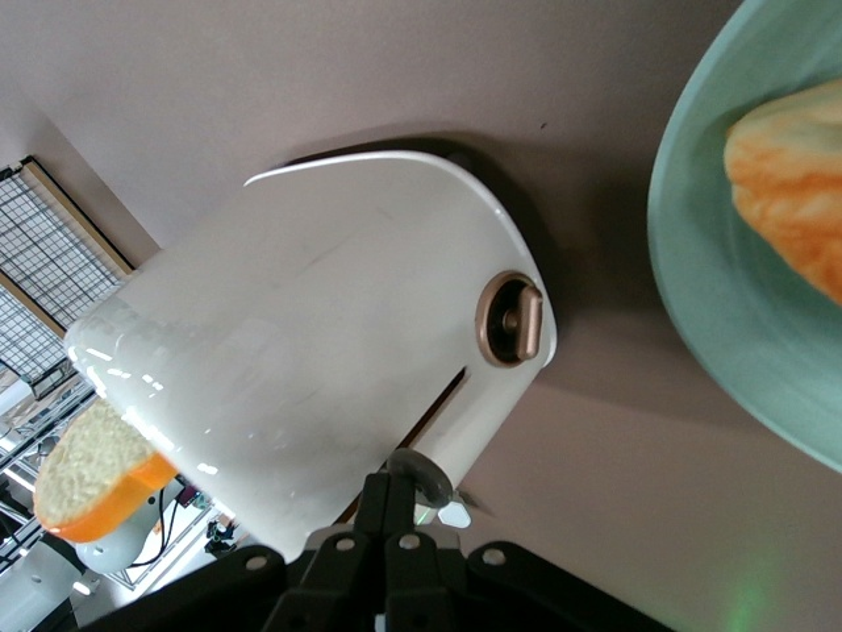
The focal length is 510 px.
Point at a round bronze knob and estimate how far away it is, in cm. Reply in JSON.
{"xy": [512, 320], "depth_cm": 20.3}
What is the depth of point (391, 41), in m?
0.204
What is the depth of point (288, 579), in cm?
10.5
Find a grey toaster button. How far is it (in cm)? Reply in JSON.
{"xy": [421, 475], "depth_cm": 14.9}
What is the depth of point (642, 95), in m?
0.158
